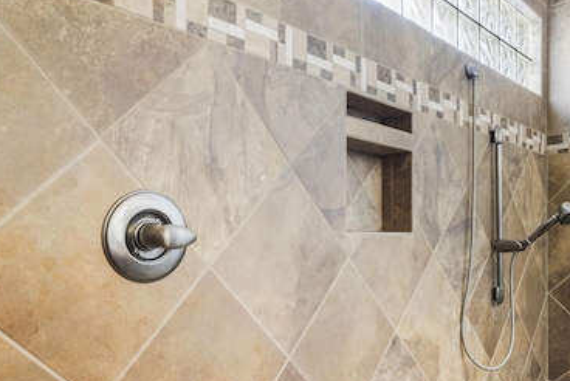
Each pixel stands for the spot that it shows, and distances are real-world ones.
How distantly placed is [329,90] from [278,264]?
51 centimetres

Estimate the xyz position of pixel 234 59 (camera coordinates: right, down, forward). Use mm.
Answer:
(-119, -302, 1097)

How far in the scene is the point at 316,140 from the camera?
1261mm

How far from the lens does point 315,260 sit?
1.23 m

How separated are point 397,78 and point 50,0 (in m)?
1.05

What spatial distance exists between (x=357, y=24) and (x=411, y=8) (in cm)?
44

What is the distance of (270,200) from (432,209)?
76 centimetres

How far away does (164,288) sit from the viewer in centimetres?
93

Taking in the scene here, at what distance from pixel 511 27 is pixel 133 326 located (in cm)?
233

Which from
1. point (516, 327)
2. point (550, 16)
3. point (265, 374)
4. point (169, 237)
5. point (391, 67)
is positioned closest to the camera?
point (169, 237)

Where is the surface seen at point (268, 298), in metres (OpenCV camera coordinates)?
(-0.04, 0.27, 1.11)

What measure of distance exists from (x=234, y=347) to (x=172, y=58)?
2.14 ft

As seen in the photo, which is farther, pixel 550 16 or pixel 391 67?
pixel 550 16

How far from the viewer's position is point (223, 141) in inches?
41.6

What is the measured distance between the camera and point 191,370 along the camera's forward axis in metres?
0.95

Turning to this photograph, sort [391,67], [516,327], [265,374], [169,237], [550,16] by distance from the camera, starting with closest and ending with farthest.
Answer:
[169,237] < [265,374] < [391,67] < [516,327] < [550,16]

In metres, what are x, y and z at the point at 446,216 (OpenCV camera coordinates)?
(0.60, 0.10, 1.71)

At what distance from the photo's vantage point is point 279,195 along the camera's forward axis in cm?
116

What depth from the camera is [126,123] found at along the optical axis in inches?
35.5

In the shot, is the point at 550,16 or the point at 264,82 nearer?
the point at 264,82

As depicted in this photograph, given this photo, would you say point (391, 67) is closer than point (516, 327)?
Yes

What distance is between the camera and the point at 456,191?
176cm

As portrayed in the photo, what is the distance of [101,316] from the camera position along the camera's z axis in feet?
2.75
